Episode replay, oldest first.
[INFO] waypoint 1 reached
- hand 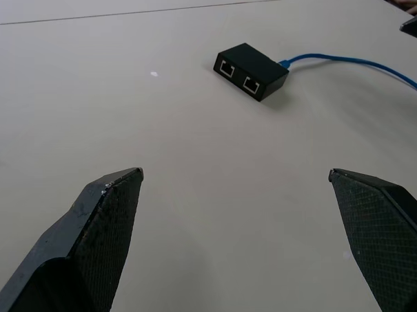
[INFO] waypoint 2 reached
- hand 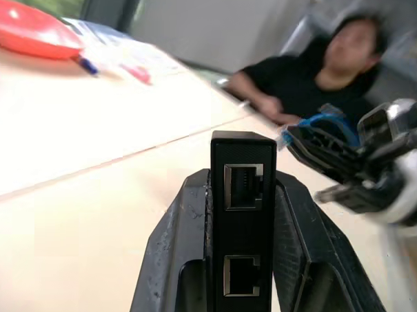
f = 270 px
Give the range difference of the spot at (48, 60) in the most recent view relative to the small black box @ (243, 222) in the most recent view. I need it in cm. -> 34.6
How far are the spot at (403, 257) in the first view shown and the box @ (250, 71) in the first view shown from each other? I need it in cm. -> 20.9
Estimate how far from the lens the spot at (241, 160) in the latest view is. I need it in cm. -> 8.1
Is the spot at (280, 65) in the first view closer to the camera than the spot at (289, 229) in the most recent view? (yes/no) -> No
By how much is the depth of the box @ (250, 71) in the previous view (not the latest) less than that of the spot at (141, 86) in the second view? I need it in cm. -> 26.3
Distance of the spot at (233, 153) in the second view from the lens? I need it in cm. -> 8.1
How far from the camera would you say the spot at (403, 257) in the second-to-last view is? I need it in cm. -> 6.1
